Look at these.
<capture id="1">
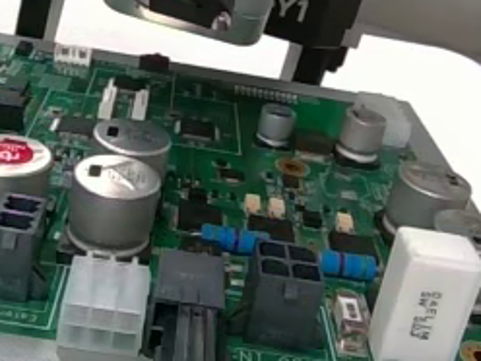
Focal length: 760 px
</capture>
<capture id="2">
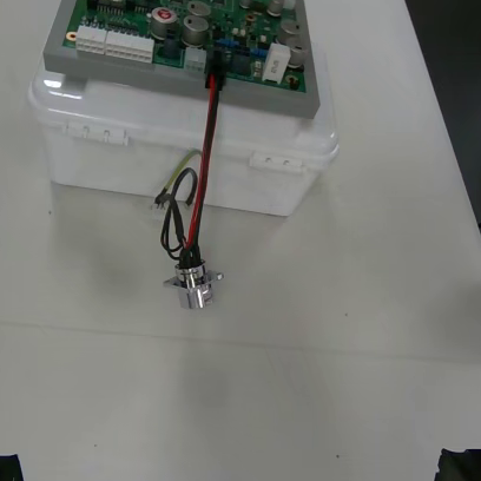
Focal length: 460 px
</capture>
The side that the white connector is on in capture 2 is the left.
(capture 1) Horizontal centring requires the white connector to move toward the right.
